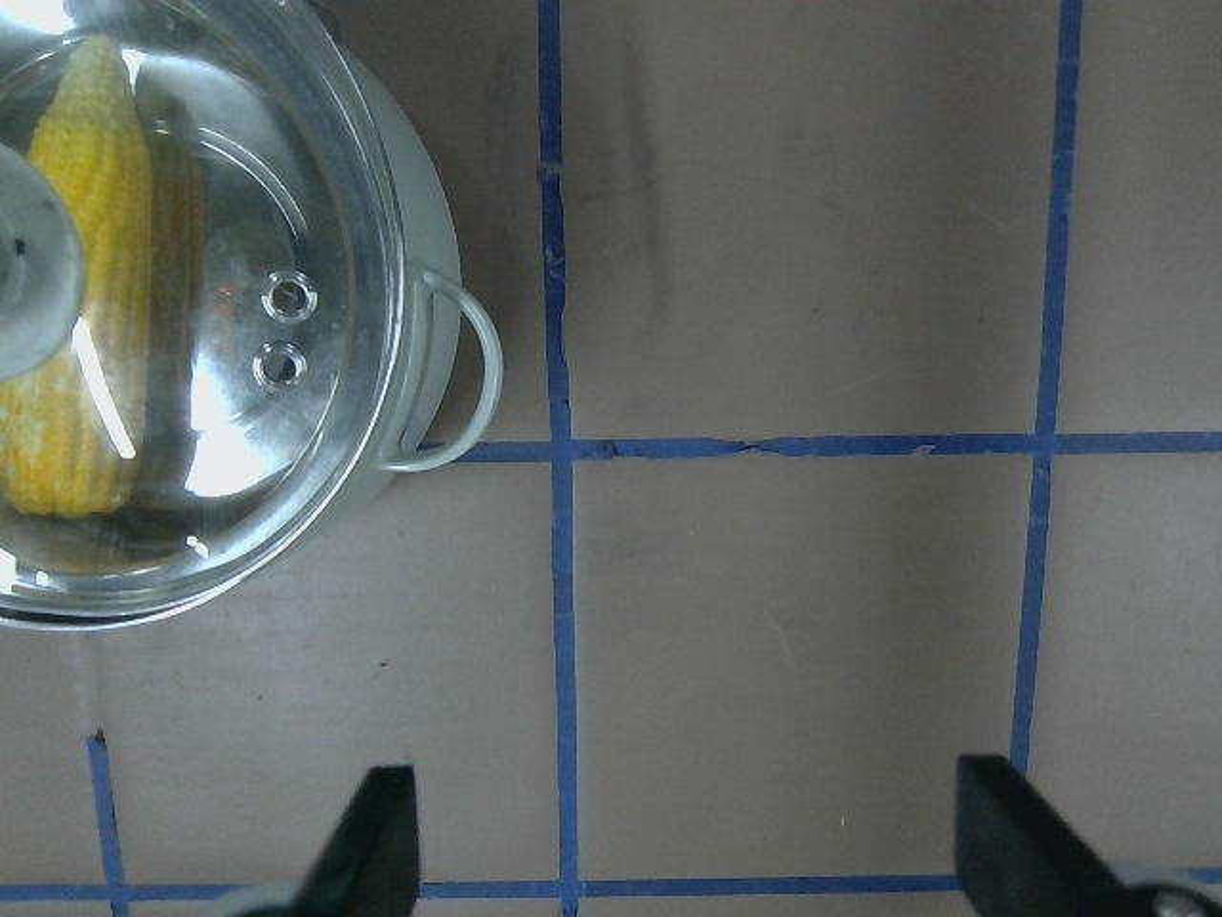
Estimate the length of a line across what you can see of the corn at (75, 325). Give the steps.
Actual size ≈ 18.0 cm
Edge pixels: (67, 517), (88, 39)
Size in the image = sqrt((88 - 67)^2 + (517 - 39)^2) = 478 px
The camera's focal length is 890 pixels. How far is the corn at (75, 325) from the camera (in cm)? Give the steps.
Distance = focal length * actual size / size in the image = 890 * 18.0 / 478 = 33.5 cm
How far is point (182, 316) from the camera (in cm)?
36.2
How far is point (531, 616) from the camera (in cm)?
45.1
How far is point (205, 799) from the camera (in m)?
0.468
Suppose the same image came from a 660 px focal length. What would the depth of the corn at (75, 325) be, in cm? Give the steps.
Distance = focal length * actual size / size in the image = 660 * 18.0 / 478 = 24.9 cm
